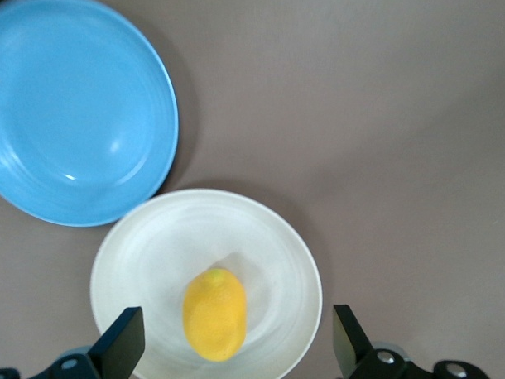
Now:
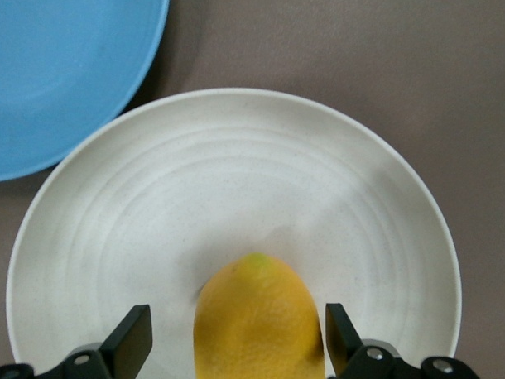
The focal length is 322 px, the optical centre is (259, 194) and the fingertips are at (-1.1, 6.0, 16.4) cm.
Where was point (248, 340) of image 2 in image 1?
[208, 310]
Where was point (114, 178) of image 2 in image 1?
[145, 223]
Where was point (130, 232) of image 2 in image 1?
[152, 251]
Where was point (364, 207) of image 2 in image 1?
[279, 245]
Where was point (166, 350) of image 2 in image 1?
[170, 314]
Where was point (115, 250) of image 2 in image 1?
[144, 260]
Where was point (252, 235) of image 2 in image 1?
[217, 256]
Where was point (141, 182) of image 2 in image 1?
[159, 225]
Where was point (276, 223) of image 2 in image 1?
[230, 250]
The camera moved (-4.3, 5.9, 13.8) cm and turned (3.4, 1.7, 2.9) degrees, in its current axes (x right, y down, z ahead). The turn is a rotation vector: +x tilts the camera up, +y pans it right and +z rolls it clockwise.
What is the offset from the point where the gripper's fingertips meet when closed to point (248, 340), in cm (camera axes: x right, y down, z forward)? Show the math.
Same point in image 1: (208, 310)
Lens distortion: small
Without the rotation = (208, 310) rotated by (-3.4, -1.7, -2.9) degrees = (203, 336)
Disparity in x = 203 - 248 = -45 px
Pixels from centre = 203 - 259 = -56 px
Depth = (focal length * move right - pixels from centre * move ahead) / disparity = (322 * (-4.3) - (-56) * 13.8) / (-45) = (-1384.6 - (-772.8)) / (-45) = -611.8 / (-45) = 13.6 cm
Right of the camera = (x - centre x) * depth / focal length = (248 - 259) * 13.6 / 322 = -0.5 cm
Down from the camera = (y - centre y) * depth / focal length = (340 - 194) * 13.6 / 322 = 6.2 cm
From the fingertips = (right, down, depth) - fingertips = (-0.5, 6.2, 13.6) - (-1.1, 6.0, 16.4) = (0.6, 0.2, -2.8) cm
Is that point where the fingertips would close? maybe
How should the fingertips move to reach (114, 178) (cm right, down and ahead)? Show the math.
Same point in image 1: (145, 223)
Lens distortion: small
Without the rotation = (145, 223) rotated by (-3.4, -1.7, -2.9) degrees = (135, 249)
Disparity in y = 249 - 178 = 71 px
Pixels from centre = 249 - 194 = 55 px
Depth = (focal length * move down - pixels from centre * move ahead) / disparity = (322 * 5.9 - 55 * 13.8) / 71 = (1899.8 - 759) / 71 = 1140.8 / 71 = 16.1 cm
Right of the camera = (x - centre x) * depth / focal length = (114 - 259) * 16.1 / 322 = -7.2 cm
Down from the camera = (y - centre y) * depth / focal length = (178 - 194) * 16.1 / 322 = -0.8 cm
From the fingertips = (right, down, depth) - fingertips = (-7.2, -0.8, 16.1) - (-1.1, 6.0, 16.4) = (-6.1, -6.8, -0.3) cm
Is that point where the fingertips would close? no
